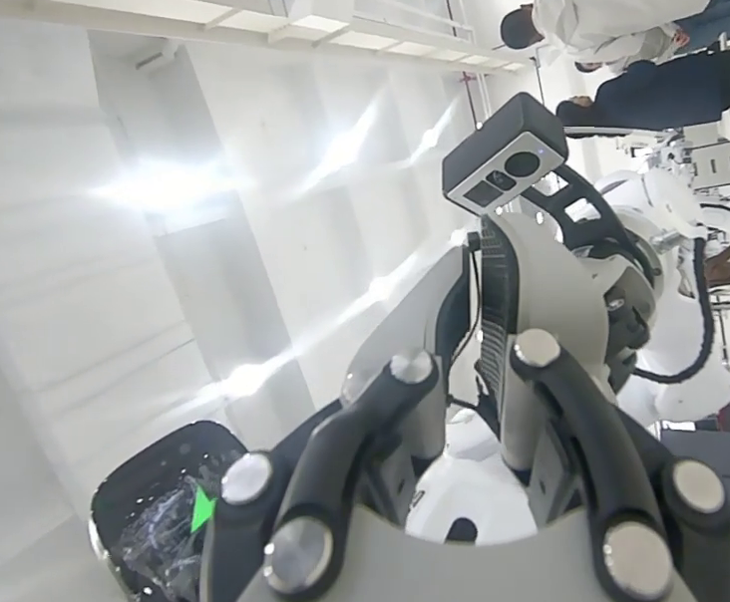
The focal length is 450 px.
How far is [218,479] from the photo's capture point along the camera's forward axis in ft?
2.045

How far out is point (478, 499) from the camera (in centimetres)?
44.1

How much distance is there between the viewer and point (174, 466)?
0.626m

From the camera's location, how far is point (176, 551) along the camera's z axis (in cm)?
57.1

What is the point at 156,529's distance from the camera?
0.587 meters

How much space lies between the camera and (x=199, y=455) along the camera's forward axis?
63.9 cm
